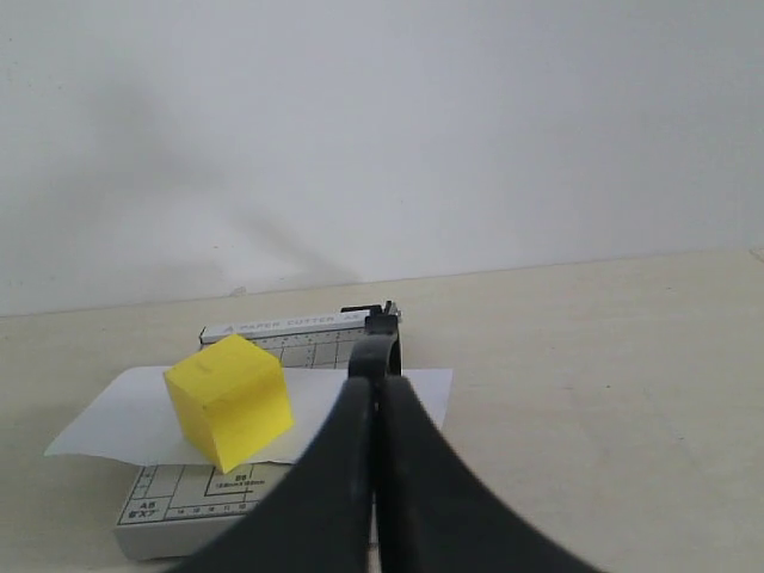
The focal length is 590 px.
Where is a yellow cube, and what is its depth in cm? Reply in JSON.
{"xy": [229, 394], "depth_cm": 40.3}
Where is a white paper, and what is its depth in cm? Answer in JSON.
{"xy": [131, 426], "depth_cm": 47.4}
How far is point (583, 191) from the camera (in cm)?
65.6
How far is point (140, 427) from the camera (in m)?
0.472
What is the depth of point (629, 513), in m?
0.394
